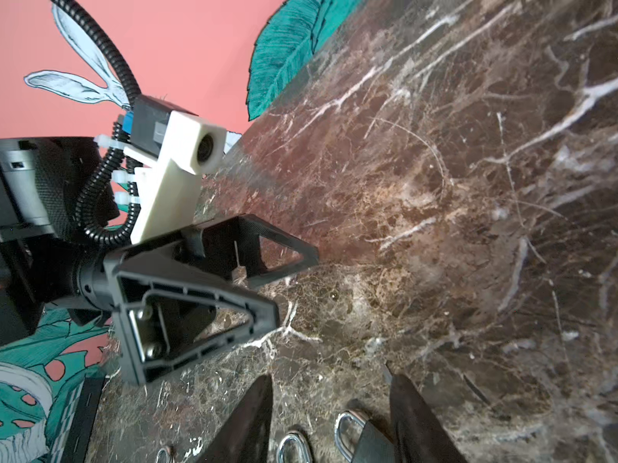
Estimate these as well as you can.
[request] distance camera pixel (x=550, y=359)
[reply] About 11.7 centimetres
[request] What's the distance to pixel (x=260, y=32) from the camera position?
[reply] About 42.9 centimetres
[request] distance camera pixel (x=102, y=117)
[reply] About 52.2 centimetres
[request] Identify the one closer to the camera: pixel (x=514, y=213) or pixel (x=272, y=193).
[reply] Pixel (x=514, y=213)
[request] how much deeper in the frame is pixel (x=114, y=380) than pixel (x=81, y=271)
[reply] About 37.9 centimetres
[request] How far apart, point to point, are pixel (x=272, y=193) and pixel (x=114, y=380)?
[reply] About 54.6 centimetres
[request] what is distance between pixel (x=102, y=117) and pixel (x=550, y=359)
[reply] About 69.4 centimetres
